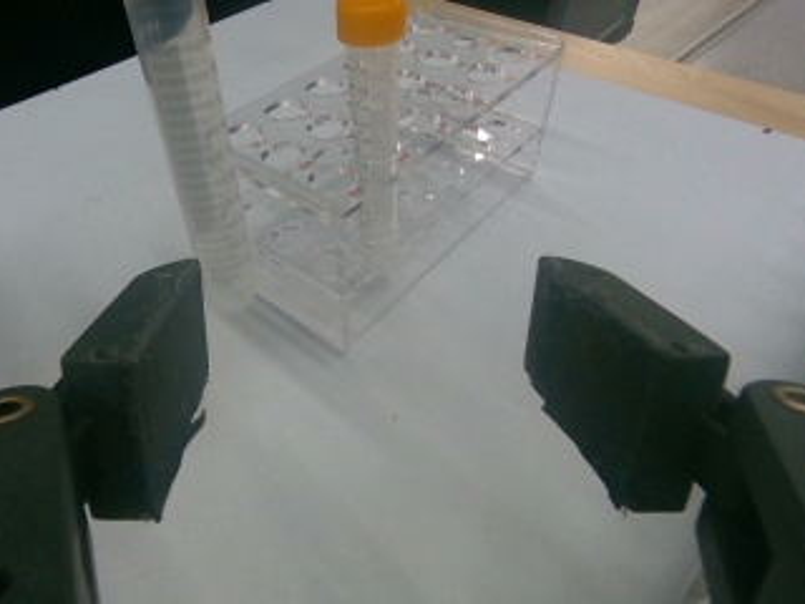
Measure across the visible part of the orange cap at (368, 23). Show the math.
True span: about 1.9 cm
Edge pixels: (338, 23), (403, 23)
Span in pixels = 403 - 338 = 65 px
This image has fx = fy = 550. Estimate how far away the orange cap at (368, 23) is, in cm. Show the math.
Depth = focal length * true span / span in pixels = 550 * 1.9 / 65 = 16.1 cm
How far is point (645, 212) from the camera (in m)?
0.270
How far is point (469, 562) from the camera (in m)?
0.168
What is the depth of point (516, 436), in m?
0.195
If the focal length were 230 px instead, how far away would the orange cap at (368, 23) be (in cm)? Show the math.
Depth = focal length * true span / span in pixels = 230 * 1.9 / 65 = 6.7 cm
